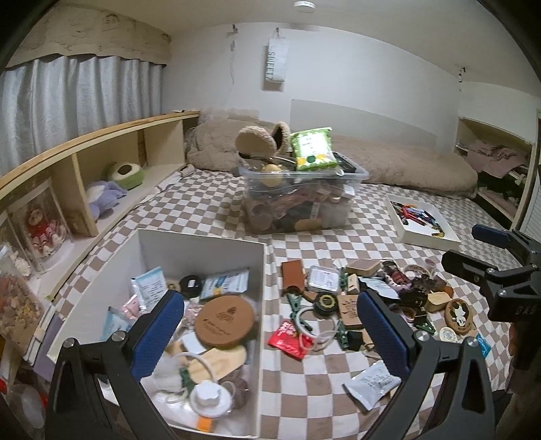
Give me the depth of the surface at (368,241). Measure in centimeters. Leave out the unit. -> 56.8
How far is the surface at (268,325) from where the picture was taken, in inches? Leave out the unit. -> 13.1
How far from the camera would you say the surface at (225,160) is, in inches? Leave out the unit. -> 37.2
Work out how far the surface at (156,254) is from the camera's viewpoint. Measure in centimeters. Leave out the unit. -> 36.8
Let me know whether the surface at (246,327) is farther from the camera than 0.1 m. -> yes
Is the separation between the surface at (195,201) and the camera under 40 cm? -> no
